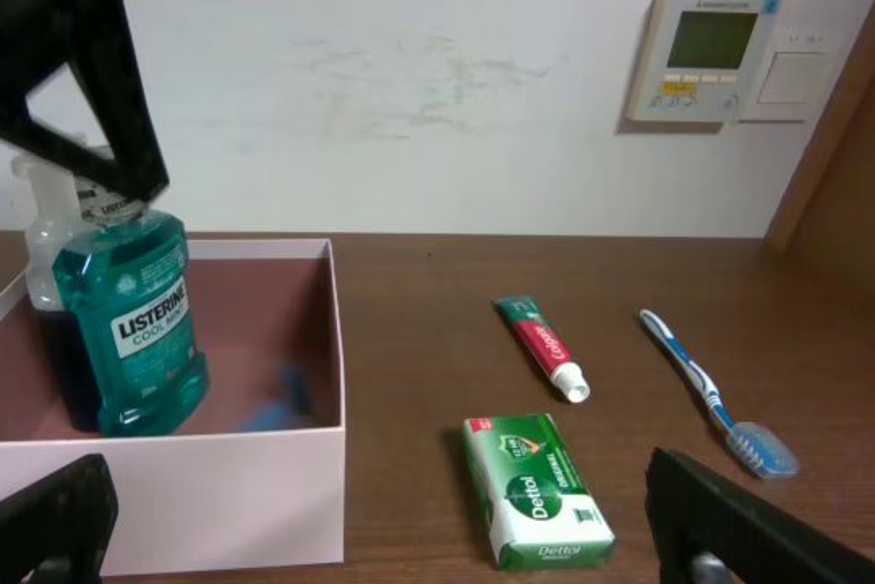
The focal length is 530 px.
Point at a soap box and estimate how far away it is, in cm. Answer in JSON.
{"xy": [545, 521], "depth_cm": 25.5}
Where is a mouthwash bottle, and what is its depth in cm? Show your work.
Pixel: (120, 265)
Edges: (75, 313), (186, 294)
Size in pixels = sqrt((186 - 75)^2 + (313 - 294)^2) = 113 px
Physical size ≈ 5.9 cm
Distance from the camera = focal length * physical size / size in pixels = 530 * 5.9 / 113 = 27.7 cm
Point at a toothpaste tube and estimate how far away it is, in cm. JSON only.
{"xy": [520, 310], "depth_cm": 45.9}
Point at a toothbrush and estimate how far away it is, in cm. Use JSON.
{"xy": [765, 455], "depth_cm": 31.9}
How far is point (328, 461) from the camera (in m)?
0.22
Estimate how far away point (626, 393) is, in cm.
38.6
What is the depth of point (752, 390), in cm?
39.6
